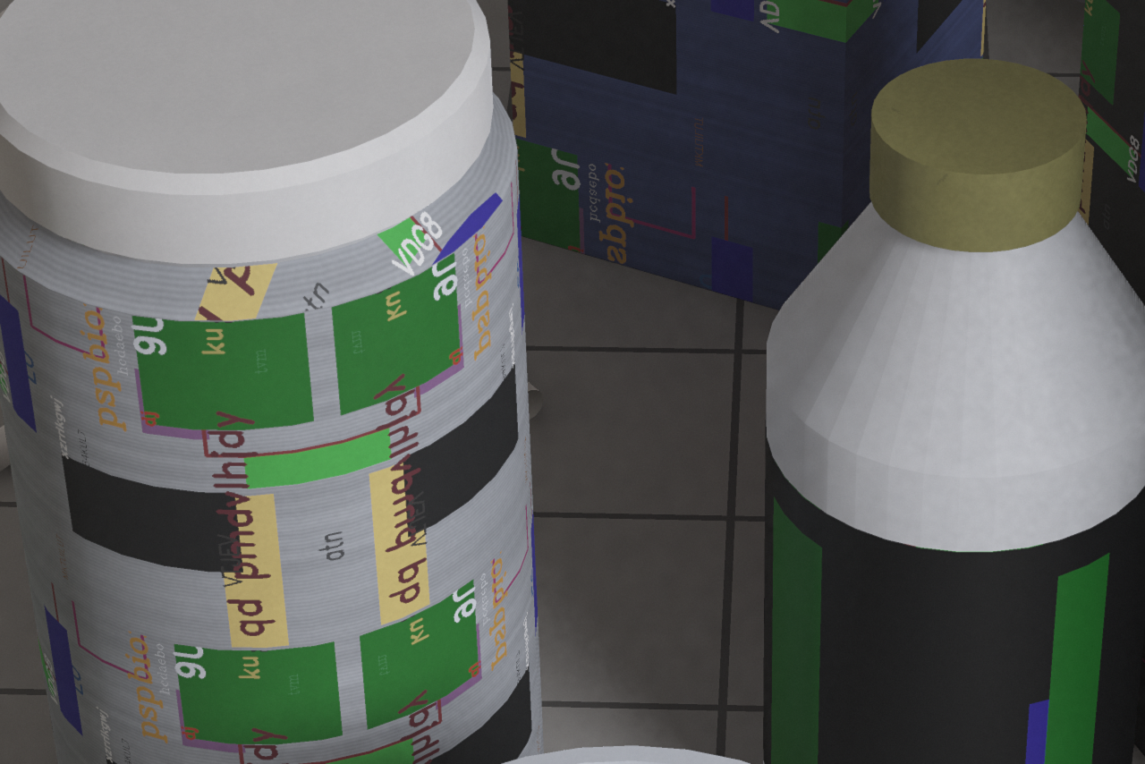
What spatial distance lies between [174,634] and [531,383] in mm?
180

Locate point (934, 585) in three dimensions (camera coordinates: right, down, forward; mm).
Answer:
(52, 29, 503)

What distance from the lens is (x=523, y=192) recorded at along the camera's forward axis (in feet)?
2.293

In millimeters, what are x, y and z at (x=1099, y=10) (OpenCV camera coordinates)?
(80, -56, 526)

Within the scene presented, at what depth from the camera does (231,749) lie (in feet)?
1.673

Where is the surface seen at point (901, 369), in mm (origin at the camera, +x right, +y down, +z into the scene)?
(46, -2, 491)

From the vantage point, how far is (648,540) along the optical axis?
0.629m

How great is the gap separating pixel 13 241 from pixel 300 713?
0.082 metres

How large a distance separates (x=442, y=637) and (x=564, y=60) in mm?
194

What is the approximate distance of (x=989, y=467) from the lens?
19.29 inches

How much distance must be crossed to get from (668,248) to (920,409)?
202 millimetres

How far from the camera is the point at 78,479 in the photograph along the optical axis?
0.489 m

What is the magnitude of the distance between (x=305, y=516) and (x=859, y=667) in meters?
0.090

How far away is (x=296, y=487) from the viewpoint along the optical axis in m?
0.481

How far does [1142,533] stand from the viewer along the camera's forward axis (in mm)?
515

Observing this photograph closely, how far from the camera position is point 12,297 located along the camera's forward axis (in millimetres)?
479

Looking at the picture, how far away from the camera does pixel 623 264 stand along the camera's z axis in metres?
0.696

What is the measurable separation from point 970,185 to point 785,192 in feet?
0.618

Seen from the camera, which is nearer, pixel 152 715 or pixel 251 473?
pixel 251 473
